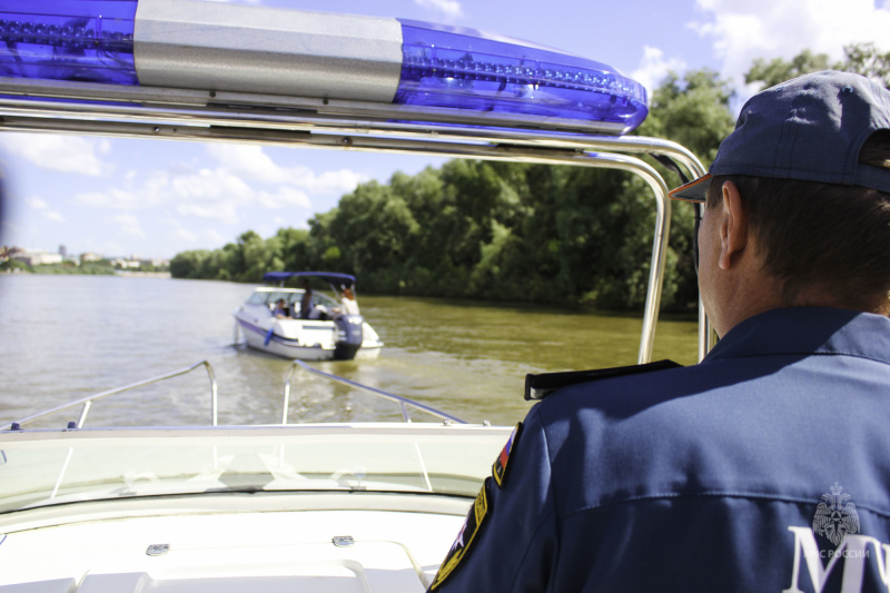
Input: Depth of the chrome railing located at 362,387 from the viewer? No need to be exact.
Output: 3.6 m.
